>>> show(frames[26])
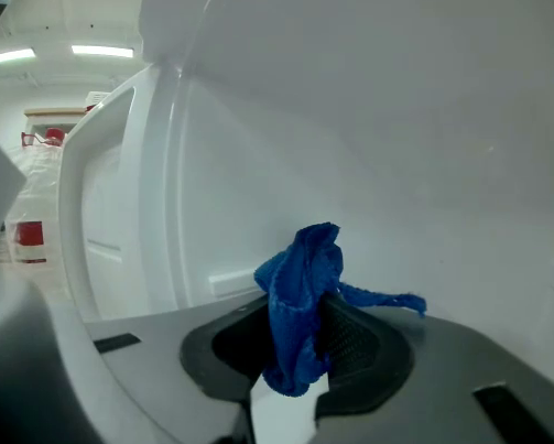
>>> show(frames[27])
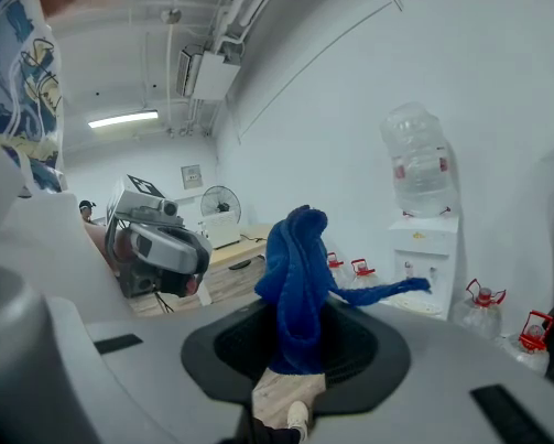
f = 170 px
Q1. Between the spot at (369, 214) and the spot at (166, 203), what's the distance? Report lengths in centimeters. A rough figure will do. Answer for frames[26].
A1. 16 centimeters

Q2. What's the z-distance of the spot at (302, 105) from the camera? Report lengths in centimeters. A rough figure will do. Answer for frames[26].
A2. 13 centimeters

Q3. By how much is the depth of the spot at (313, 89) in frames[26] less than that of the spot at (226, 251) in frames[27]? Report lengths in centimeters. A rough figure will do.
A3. 114 centimeters

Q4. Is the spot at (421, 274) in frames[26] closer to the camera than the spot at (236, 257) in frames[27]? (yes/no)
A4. yes

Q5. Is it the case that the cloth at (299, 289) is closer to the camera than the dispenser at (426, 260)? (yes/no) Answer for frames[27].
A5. yes

